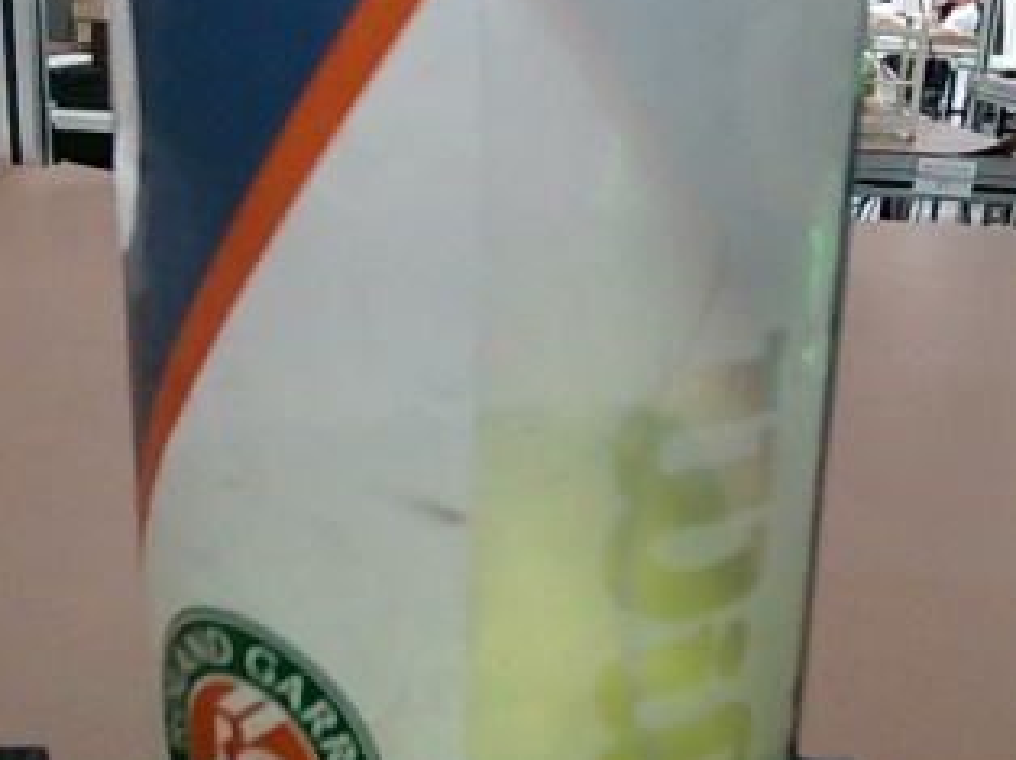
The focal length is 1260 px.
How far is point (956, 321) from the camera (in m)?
0.785
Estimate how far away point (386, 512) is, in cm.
9.5
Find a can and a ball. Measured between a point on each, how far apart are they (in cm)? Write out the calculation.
Can: pixel (493, 373), depth ≈ 9.2 cm
Ball: pixel (593, 661), depth ≈ 10.1 cm
Difference across the image ≈ 2.5 cm
Depth difference = 10.1 - 9.2 = 0.9 cm
Straight-line distance = √(difference across the image² + depth difference²) = √(2.5² + 0.9²) = 2.7 cm
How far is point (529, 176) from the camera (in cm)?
8.8
